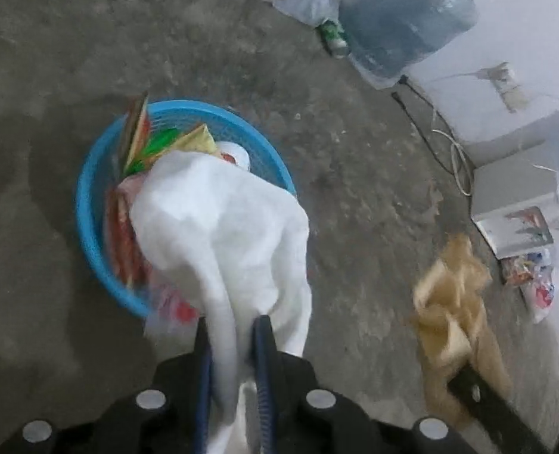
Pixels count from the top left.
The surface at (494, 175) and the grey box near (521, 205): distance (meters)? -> About 0.208 m, straight-line.
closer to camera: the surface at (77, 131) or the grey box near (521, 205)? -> The surface at (77, 131) sits closer.
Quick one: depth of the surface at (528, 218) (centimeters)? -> 100.3 cm or so.
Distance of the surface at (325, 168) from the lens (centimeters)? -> About 78.3 cm.
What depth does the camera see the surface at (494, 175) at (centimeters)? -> I'd estimate 116.1 cm.
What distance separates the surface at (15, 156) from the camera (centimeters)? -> Around 43.5 cm.
